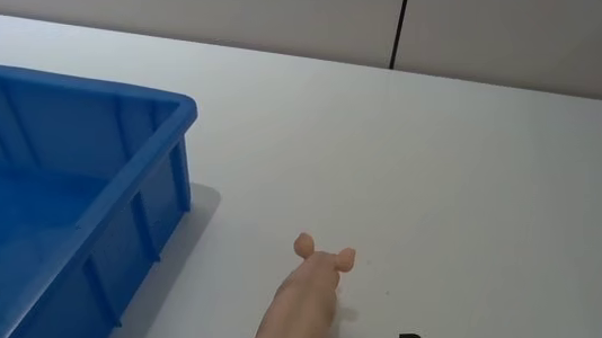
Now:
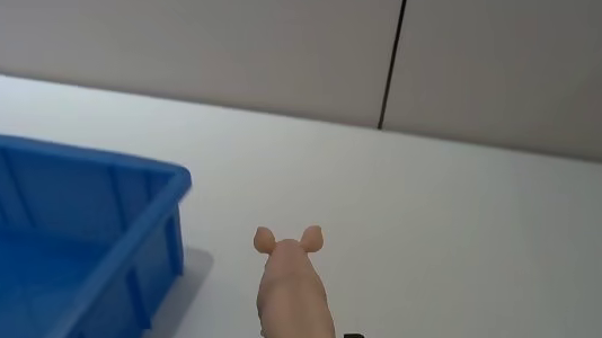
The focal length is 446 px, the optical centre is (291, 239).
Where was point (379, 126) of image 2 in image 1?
[390, 66]
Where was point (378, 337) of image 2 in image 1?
[386, 273]
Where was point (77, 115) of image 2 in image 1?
[76, 52]
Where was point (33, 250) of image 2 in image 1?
[37, 186]
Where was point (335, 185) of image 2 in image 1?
[344, 124]
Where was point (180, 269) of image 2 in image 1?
[188, 205]
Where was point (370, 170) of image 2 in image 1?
[380, 110]
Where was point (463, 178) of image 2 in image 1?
[477, 118]
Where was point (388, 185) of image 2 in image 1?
[399, 124]
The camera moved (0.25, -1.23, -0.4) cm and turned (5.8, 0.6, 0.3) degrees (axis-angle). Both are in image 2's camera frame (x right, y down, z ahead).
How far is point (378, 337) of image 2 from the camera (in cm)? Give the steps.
In image 1: (386, 273)
Lens distortion: small
Without the rotation = (386, 273) rotated by (-5.8, -0.6, -0.3) degrees = (383, 318)
Shift in y = 318 - 337 = -19 px
Pixels from centre = 318 - 239 = 79 px
Depth = (focal length * move down - pixels from centre * move ahead) / shift = (446 * (-1.23) - 79 * (-0.4)) / (-19) = (-548.58 - (-31.6)) / (-19) = -516.98 / (-19) = 27.2 cm
